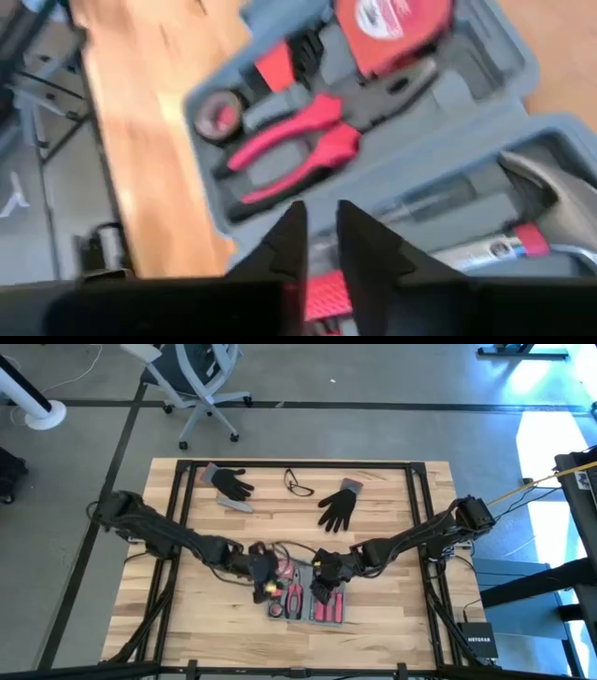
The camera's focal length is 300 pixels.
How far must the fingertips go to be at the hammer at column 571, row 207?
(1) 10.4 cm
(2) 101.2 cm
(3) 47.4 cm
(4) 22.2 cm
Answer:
1
